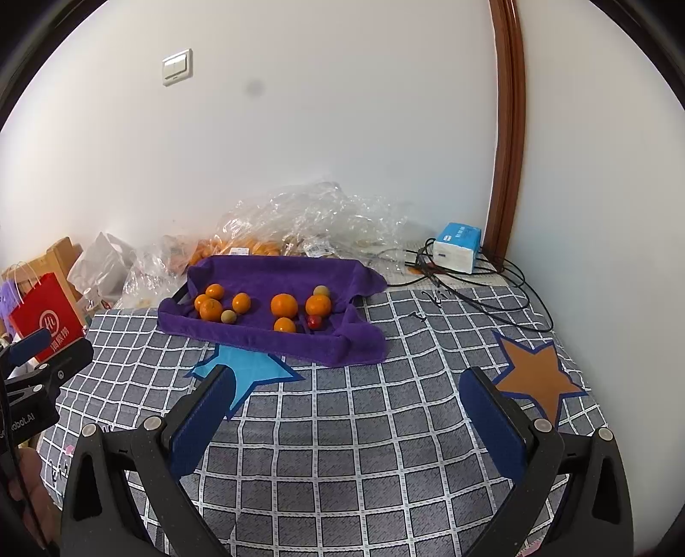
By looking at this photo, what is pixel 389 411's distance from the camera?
0.275 meters

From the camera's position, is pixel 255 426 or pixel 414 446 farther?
pixel 255 426

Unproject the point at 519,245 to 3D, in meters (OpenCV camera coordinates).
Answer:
(0.425, -0.113, 0.549)

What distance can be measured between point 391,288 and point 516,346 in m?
0.242

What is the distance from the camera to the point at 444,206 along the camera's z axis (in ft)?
1.999

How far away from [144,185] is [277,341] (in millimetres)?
618

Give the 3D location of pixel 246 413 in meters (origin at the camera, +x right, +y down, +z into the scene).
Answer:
(-0.119, 0.144, 0.272)

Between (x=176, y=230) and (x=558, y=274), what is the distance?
93.6cm

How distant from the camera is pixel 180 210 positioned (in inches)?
22.90

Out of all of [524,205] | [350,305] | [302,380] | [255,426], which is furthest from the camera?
[524,205]

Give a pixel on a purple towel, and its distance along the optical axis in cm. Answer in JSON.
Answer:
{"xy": [266, 339], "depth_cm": 34.2}

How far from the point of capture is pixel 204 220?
0.604m

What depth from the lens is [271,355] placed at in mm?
350

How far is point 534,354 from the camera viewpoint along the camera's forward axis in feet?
1.054

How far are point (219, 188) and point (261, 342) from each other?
436mm

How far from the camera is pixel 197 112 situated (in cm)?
44.2

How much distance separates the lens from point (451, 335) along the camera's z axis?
36.6 cm

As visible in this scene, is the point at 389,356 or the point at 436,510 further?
the point at 389,356
